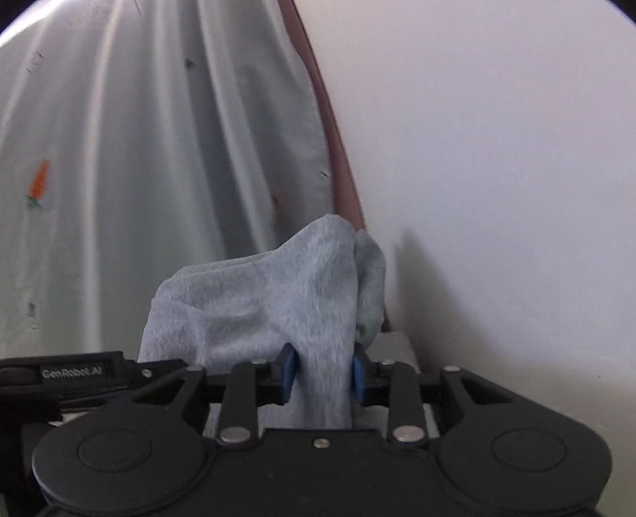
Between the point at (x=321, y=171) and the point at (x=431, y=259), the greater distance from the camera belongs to the point at (x=321, y=171).
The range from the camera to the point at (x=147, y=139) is 11.2 inches.
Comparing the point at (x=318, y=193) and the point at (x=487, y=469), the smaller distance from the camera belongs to the point at (x=487, y=469).
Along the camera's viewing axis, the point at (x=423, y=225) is 9.1 inches out.
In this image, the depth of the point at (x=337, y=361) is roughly 4.6 inches.
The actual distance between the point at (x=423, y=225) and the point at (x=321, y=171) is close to 7.0 inches.
